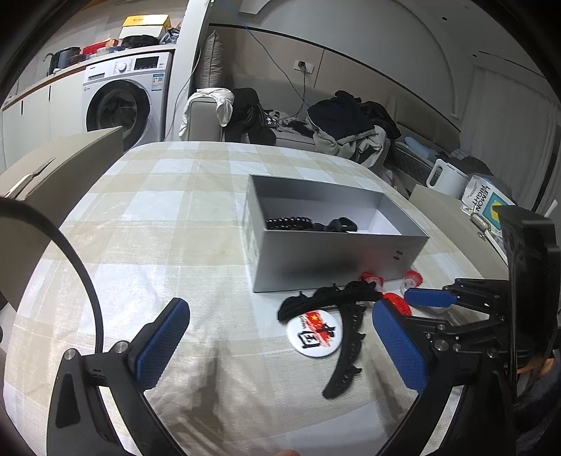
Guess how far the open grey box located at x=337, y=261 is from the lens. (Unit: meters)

0.173m

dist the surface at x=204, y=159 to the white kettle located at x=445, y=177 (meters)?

0.998m

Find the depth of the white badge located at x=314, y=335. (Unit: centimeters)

14.8cm

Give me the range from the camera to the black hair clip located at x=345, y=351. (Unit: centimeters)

13.7cm

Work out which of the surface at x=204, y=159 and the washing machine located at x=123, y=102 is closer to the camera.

the surface at x=204, y=159

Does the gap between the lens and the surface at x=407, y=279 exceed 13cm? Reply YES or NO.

YES

